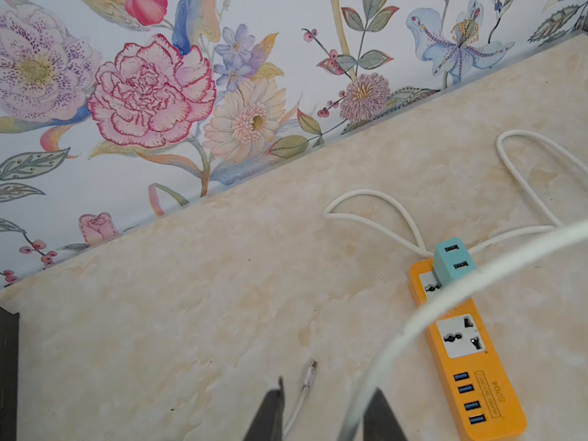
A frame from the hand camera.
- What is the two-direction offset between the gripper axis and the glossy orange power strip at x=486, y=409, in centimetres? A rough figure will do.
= right by 13, down by 18
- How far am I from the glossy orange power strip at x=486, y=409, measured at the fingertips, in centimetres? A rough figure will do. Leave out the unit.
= 26
